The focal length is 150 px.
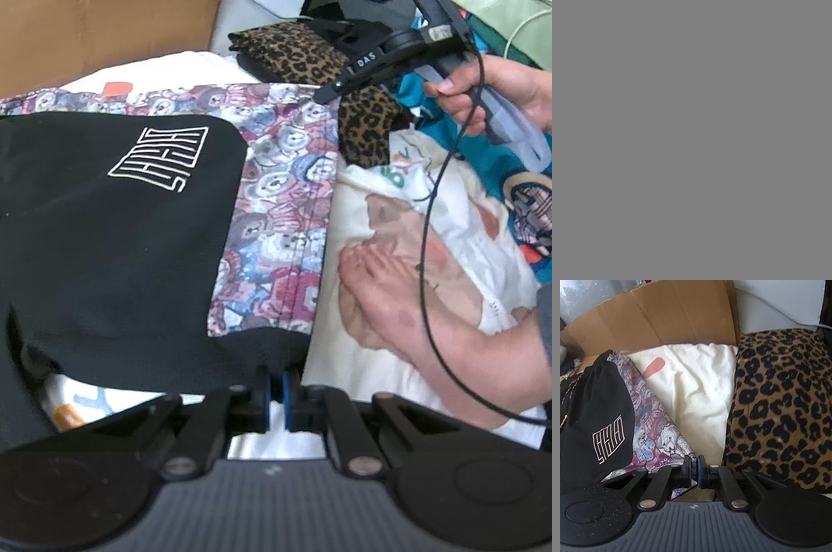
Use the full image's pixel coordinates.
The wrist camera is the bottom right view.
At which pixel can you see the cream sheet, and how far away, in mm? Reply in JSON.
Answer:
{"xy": [696, 389], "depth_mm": 288}

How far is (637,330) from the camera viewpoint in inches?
15.54

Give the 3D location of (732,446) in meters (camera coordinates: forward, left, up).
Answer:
(0.179, -0.043, -0.036)

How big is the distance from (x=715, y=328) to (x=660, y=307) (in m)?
0.146

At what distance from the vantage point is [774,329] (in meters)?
0.270

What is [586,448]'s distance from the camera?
0.274m

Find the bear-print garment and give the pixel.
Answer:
(659, 437)

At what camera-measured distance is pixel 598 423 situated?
0.300 meters

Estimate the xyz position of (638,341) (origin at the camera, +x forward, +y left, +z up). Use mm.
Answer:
(439, 185, 242)

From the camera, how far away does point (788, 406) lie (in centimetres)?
16.4

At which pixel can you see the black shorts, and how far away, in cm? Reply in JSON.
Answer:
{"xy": [592, 416], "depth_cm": 31.9}

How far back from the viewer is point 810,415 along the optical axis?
0.511 ft

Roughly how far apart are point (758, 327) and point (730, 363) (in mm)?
115

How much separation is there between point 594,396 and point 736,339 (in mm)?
393

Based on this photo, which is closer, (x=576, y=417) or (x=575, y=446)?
(x=575, y=446)

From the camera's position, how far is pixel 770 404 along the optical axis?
0.174 metres

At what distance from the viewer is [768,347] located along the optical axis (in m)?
0.213

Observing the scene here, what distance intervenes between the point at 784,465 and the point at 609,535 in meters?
0.179

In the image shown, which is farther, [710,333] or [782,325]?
[710,333]

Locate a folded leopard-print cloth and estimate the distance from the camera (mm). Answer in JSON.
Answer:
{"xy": [791, 416], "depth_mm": 160}

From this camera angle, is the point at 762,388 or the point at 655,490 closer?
the point at 655,490
